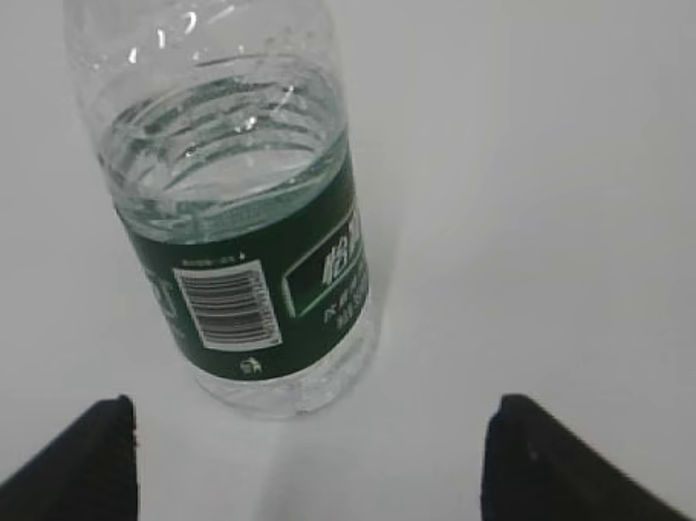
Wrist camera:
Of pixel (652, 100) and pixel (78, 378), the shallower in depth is pixel (78, 378).
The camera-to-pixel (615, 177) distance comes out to 28.6 cm.
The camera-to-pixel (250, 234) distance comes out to 16.7 cm.
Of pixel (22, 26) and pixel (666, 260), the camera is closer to pixel (666, 260).
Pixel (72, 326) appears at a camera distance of 26.1 cm.
